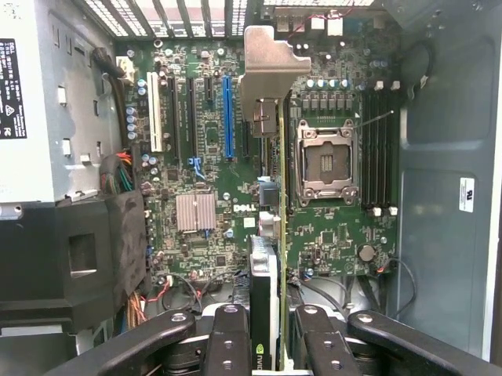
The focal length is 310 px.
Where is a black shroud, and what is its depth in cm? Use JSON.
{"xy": [74, 251], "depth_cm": 22.7}
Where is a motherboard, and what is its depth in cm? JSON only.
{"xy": [205, 180], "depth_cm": 36.2}
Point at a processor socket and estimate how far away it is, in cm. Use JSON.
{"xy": [325, 160], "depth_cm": 36.8}
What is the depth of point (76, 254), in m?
0.228
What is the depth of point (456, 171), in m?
0.283
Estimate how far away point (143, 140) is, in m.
0.351
